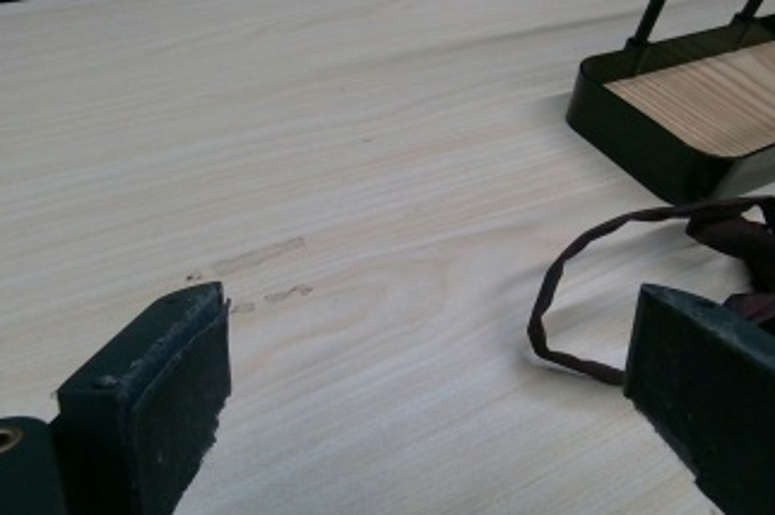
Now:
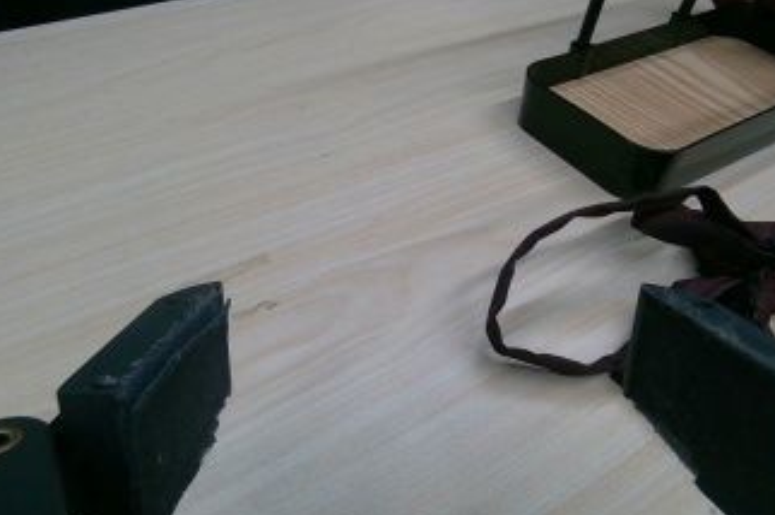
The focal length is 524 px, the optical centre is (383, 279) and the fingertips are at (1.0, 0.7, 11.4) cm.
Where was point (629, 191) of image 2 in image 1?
[681, 197]
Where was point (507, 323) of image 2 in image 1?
[550, 326]
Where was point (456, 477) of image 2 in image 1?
[490, 481]
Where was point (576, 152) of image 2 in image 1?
[626, 154]
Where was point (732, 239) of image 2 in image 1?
out of view
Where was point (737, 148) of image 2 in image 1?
out of view
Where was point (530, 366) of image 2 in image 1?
[572, 373]
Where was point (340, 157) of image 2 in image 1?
[381, 143]
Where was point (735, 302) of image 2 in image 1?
out of view
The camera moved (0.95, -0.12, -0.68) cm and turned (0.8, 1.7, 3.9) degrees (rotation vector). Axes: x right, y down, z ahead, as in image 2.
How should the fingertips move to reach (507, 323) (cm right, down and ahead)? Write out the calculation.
In image 1: (550, 326)
Lens distortion: small
Corrected for the turn = (550, 326) rotated by (-0.8, -1.7, -3.9) degrees = (536, 322)
Disparity in x = 536 - 507 = 29 px
Pixels from centre = 536 - 383 = 153 px
Depth = (focal length * move right - pixels from centre * move ahead) / disparity = (524 * 0.95 - 153 * (-0.68)) / 29 = (497.8 - (-104.04)) / 29 = 601.84 / 29 = 20.8 cm
Right of the camera = (x - centre x) * depth / focal length = (507 - 383) * 20.8 / 524 = 4.9 cm
Down from the camera = (y - centre y) * depth / focal length = (323 - 279) * 20.8 / 524 = 1.7 cm
Offset = (right, down, depth) - fingertips = (4.9, 1.7, 20.8) - (1.0, 0.7, 11.4) = (3.9, 1.0, 9.4) cm
Would the fingertips close on that exact spot? no
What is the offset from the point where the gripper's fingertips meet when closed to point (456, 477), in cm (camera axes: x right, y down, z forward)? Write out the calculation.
In image 1: (490, 481)
Lens distortion: small
Corrected for the turn = (490, 481) rotated by (-0.8, -1.7, -3.9) degrees = (488, 481)
Disparity in x = 488 - 456 = 32 px
Pixels from centre = 488 - 383 = 105 px
Depth = (focal length * move right - pixels from centre * move ahead) / disparity = (524 * 0.95 - 105 * (-0.68)) / 32 = (497.8 - (-71.4)) / 32 = 569.2 / 32 = 17.8 cm
Right of the camera = (x - centre x) * depth / focal length = (456 - 383) * 17.8 / 524 = 2.5 cm
Down from the camera = (y - centre y) * depth / focal length = (477 - 279) * 17.8 / 524 = 6.7 cm
Offset = (right, down, depth) - fingertips = (2.5, 6.7, 17.8) - (1.0, 0.7, 11.4) = (1.5, 6.0, 6.4) cm
Would the fingertips close on that exact spot? no
